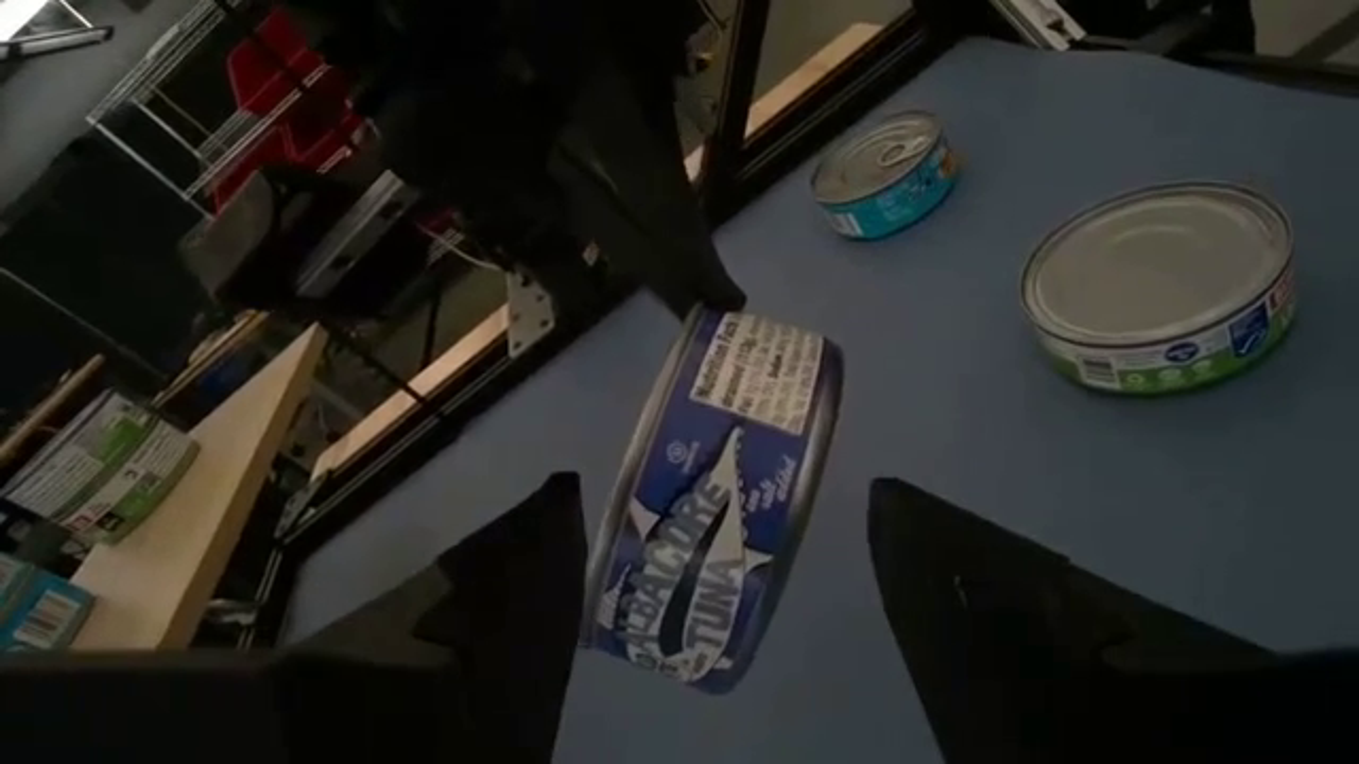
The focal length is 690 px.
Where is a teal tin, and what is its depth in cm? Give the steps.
Position in the image: (884, 177)
Opposite edges: (824, 208), (947, 147)
Apparent size = sqrt((947 - 824)^2 + (208 - 147)^2) = 137 px
Physical size ≈ 7.8 cm
Distance from the camera = focal length * physical size / apparent size = 690 * 7.8 / 137 = 39.3 cm
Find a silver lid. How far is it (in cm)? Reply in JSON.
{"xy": [1168, 255], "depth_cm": 24.9}
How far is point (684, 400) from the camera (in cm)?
13.7
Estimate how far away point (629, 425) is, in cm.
45.1
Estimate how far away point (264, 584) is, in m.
0.589
